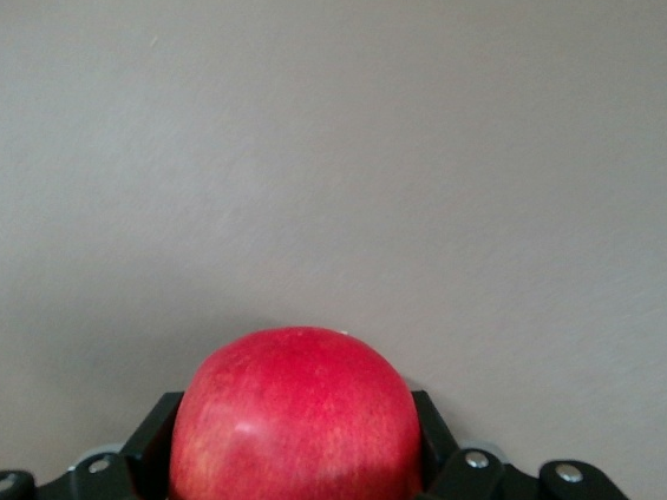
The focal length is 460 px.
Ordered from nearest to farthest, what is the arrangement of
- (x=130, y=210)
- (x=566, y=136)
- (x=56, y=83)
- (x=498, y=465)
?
(x=498, y=465)
(x=566, y=136)
(x=130, y=210)
(x=56, y=83)

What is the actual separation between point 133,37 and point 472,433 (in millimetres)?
247

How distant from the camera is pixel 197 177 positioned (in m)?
0.21

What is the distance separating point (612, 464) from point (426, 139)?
0.458ft

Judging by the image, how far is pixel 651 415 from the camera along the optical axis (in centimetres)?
16.3

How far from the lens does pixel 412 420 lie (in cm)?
12.9

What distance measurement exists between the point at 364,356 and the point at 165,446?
64 mm

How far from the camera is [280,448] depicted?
112mm

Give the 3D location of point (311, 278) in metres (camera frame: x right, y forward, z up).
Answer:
(-0.009, 0.193, -0.012)

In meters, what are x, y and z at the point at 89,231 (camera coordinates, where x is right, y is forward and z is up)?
(-0.117, 0.216, 0.009)

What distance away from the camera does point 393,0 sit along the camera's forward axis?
21.0 cm

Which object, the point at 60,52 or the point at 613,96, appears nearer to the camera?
the point at 613,96

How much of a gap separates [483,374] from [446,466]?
0.236 feet

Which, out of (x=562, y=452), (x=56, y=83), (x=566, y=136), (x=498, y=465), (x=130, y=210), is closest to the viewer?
(x=498, y=465)

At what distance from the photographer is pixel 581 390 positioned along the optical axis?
168mm

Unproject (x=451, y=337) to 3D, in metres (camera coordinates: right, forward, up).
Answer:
(0.046, 0.179, -0.034)

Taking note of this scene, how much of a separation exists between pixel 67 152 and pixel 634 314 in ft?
0.86

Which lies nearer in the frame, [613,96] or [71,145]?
[613,96]

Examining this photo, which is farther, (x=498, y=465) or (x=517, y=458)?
(x=517, y=458)

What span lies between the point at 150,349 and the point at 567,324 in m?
0.17

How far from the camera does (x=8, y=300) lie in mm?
216

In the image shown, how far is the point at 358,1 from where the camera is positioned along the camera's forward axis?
0.701 ft

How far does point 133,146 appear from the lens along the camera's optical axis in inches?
8.70
